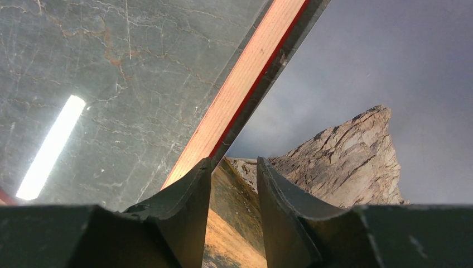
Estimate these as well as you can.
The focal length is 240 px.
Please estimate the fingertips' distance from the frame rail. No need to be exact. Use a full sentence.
The frame rail is located 43 millimeters from the end effector's fingertips.
